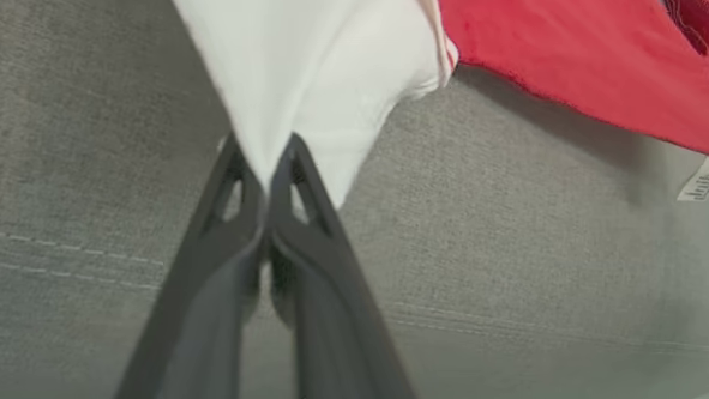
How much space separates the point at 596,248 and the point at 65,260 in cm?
27.5

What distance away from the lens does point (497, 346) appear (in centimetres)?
29.3

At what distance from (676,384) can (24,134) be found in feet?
1.555

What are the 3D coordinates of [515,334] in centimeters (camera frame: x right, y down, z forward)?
(7.2, 6.1, 29.8)

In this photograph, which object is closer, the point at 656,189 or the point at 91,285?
the point at 91,285

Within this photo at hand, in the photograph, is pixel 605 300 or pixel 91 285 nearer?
pixel 91 285

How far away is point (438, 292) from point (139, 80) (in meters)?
0.151

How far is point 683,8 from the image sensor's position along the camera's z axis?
20.33 inches

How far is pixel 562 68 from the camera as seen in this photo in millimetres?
279

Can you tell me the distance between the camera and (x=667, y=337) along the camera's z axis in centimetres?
42.1

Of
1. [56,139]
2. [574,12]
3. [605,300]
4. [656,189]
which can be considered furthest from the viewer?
[656,189]

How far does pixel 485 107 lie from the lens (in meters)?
0.263

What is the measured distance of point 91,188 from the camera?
0.141 m

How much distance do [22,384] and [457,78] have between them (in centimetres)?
19.4

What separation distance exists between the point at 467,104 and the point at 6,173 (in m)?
0.183

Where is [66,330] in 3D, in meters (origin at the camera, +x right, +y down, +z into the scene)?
(-0.076, 0.036, 0.152)

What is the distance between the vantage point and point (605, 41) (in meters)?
0.321

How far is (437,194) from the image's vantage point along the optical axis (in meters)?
0.239

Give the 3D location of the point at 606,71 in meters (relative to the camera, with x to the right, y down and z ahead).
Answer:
(0.120, -0.063, 0.302)

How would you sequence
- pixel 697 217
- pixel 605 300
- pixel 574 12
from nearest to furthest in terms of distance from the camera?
pixel 574 12, pixel 605 300, pixel 697 217

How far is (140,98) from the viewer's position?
5.82 inches

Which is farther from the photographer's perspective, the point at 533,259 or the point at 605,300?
the point at 605,300

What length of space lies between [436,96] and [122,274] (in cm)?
14.0
